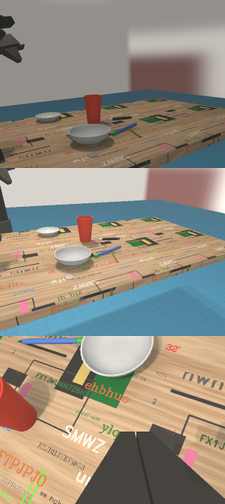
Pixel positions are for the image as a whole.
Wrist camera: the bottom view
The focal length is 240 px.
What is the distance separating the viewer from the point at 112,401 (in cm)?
37.4

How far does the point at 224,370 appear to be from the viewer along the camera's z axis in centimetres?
34.6

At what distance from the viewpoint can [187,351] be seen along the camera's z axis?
37.0 cm

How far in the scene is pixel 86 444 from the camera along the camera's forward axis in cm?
36.2

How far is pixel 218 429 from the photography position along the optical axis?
323 mm

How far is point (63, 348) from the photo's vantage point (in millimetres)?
432
